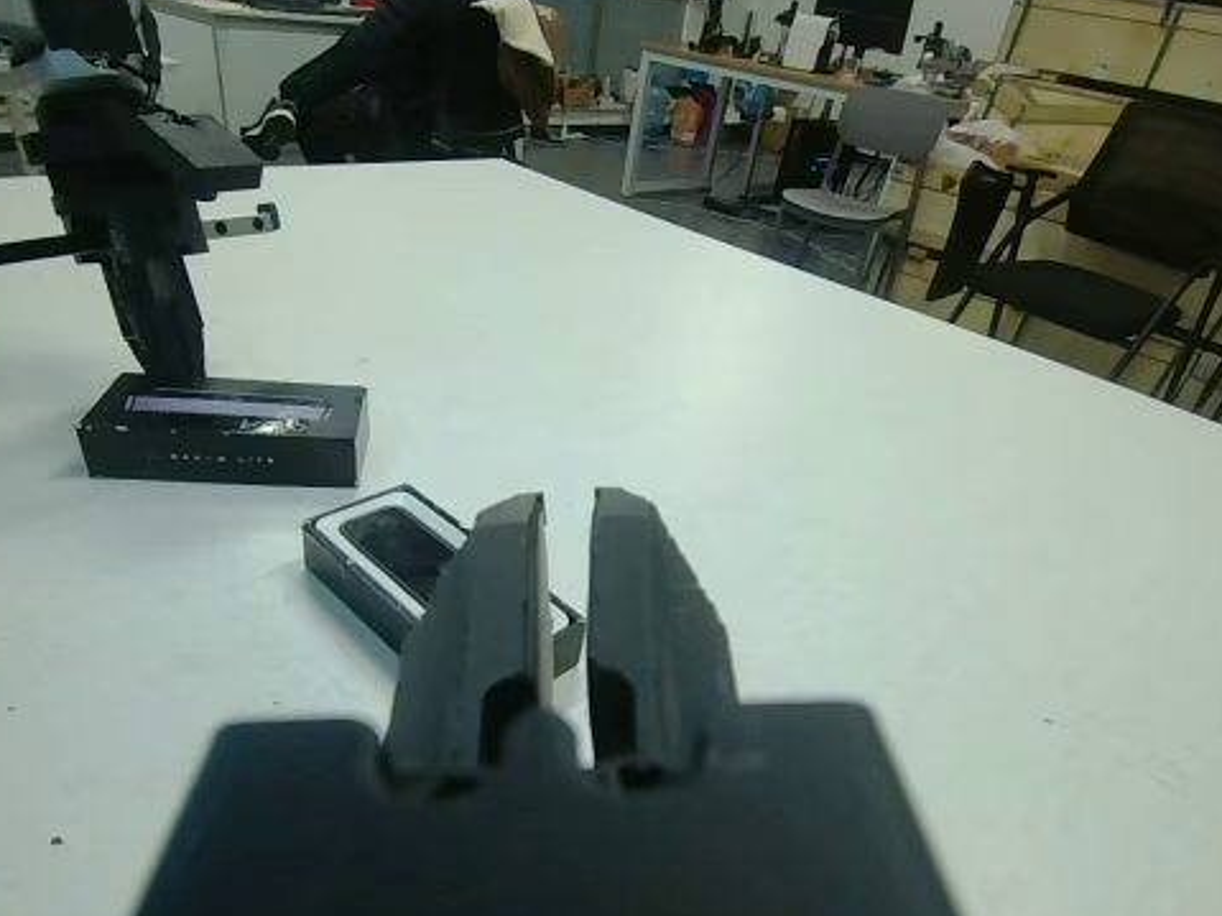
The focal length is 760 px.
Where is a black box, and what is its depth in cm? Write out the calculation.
Pixel: (223, 432)
Endpoints: (80, 424), (365, 438)
Apparent span = √((365 − 80)² + (438 − 424)²) = 285 px
Physical span ≈ 11.7 cm
Depth = focal length × physical span / apparent span = 760 × 11.7 / 285 = 31.2 cm
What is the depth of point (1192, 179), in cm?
219.3
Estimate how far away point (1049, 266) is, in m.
2.286
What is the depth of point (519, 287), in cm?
59.4
